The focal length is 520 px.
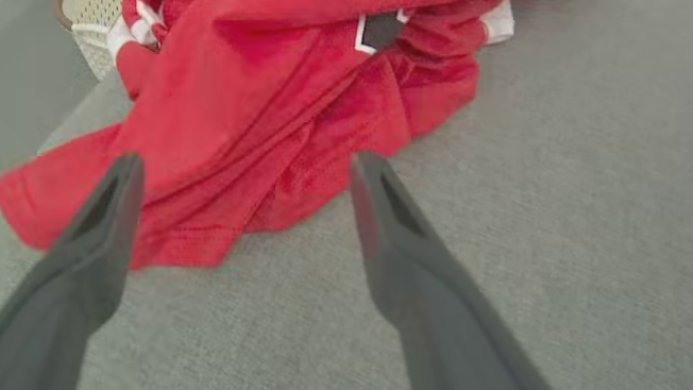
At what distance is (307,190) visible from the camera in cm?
24.5

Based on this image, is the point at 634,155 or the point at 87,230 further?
the point at 634,155

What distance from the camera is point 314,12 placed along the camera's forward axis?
0.212 meters

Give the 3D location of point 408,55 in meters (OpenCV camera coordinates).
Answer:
(0.033, -0.074, 0.280)

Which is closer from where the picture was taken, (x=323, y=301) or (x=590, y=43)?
(x=323, y=301)

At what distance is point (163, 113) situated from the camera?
0.222m

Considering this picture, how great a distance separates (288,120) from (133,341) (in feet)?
0.393

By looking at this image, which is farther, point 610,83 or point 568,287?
point 610,83

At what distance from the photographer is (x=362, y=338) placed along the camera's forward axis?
8.99 inches

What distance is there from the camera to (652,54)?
325 millimetres

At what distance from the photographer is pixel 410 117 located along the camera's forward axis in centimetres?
26.5

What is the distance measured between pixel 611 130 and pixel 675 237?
0.061 m

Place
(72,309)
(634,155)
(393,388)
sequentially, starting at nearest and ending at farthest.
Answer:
(72,309), (393,388), (634,155)

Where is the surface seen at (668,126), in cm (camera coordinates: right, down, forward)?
(16.3, -3.6, 29.5)

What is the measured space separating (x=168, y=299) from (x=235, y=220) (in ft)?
0.157

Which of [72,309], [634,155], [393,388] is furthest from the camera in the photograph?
[634,155]

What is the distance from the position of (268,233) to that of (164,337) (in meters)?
0.067

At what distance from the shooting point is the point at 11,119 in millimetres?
793

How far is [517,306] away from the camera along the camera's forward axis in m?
0.240

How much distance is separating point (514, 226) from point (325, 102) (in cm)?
10.4

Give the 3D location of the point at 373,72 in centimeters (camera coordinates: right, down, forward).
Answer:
(1.3, -5.8, 25.0)

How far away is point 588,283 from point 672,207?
6.1cm

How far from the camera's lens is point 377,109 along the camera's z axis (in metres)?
0.242
